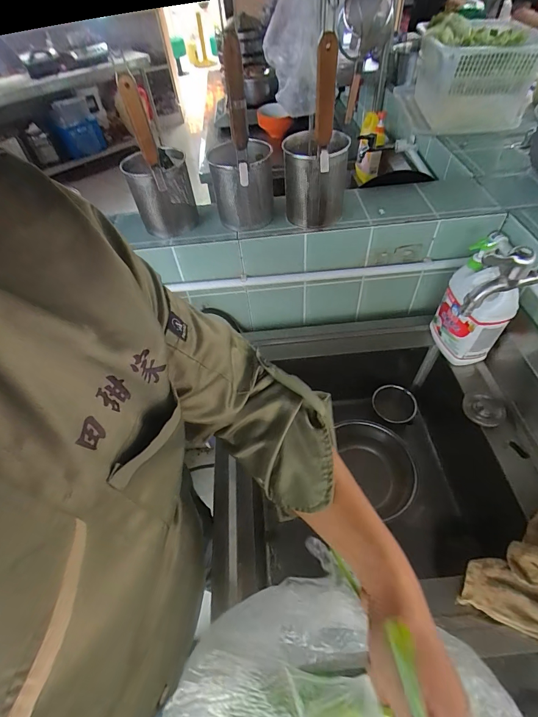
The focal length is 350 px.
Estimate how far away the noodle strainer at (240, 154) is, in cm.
69.7
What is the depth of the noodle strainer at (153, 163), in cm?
72.7
